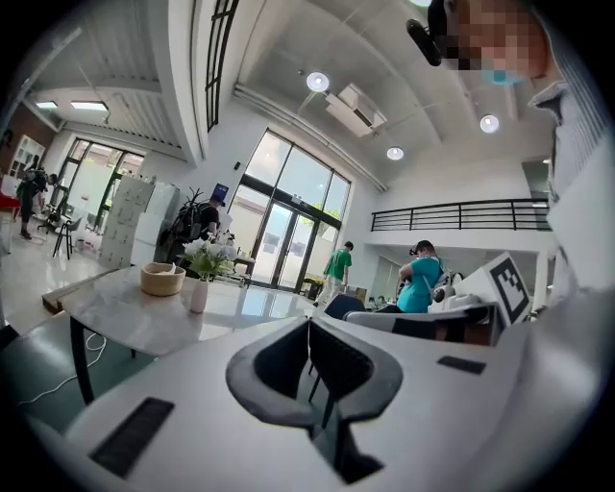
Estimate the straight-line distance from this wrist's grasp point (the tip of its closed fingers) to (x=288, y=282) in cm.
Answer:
433.7

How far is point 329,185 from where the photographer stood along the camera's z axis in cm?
485.4

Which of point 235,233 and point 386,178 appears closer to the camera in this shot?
point 235,233

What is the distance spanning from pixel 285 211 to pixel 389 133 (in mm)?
4629

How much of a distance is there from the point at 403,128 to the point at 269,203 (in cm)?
514.1

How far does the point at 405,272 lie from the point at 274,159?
168.81 inches

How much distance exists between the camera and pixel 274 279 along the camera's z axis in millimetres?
4052

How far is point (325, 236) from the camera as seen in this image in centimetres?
486.0

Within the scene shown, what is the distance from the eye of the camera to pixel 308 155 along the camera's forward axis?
14.602ft

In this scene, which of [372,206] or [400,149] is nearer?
[400,149]

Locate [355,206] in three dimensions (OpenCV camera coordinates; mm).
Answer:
(1763, -1418, 5090)

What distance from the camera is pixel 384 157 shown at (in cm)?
495.0

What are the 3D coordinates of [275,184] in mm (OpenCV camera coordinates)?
(-897, -1705, 3923)

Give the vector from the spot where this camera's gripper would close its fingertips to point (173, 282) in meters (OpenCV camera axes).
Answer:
(-0.565, 0.107, 0.363)

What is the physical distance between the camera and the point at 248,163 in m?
3.37

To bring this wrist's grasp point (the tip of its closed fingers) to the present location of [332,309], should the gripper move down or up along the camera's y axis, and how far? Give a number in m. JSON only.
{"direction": "down", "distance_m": 0.559}

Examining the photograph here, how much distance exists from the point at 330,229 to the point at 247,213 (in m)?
2.71

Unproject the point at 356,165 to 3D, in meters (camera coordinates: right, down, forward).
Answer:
(1.795, -2.838, 4.697)

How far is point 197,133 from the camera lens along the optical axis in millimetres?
1881

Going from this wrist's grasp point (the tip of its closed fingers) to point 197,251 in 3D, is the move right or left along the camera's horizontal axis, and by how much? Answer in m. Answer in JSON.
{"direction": "left", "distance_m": 0.400}

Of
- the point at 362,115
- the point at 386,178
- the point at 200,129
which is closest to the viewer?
the point at 200,129

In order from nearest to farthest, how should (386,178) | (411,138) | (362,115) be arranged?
(362,115) < (411,138) < (386,178)

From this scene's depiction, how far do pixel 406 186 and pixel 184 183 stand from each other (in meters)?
6.73

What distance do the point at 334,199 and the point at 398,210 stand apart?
2.32 metres

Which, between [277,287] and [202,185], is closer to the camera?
[202,185]

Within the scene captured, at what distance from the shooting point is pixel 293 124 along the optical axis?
3.60m

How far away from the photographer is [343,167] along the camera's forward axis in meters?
4.75
